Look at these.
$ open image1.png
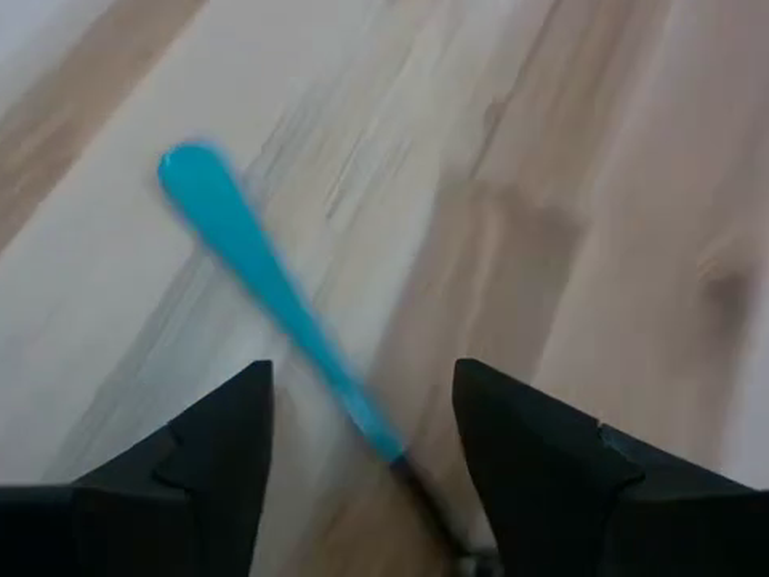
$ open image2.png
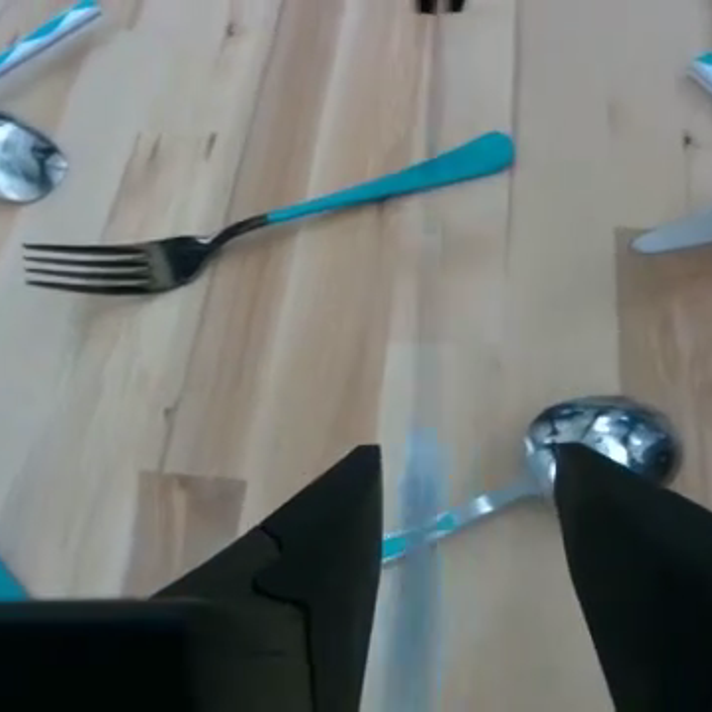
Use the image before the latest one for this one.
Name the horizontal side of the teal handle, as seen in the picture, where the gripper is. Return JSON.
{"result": "right"}

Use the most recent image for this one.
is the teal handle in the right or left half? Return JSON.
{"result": "right"}

